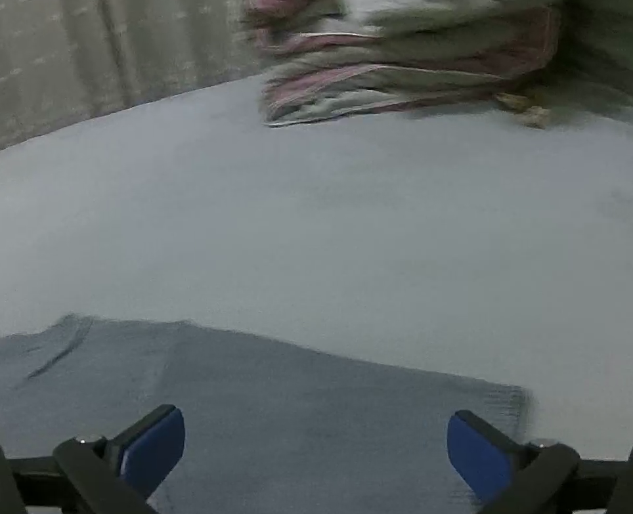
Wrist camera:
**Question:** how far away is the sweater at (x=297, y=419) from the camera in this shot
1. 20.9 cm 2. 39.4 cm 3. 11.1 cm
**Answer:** 1. 20.9 cm

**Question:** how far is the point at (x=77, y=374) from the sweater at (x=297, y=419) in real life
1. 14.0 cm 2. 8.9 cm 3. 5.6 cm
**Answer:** 1. 14.0 cm

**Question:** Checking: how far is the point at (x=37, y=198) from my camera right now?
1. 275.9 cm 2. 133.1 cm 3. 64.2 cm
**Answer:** 3. 64.2 cm

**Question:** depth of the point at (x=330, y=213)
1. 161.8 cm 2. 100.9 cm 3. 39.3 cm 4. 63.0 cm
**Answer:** 3. 39.3 cm

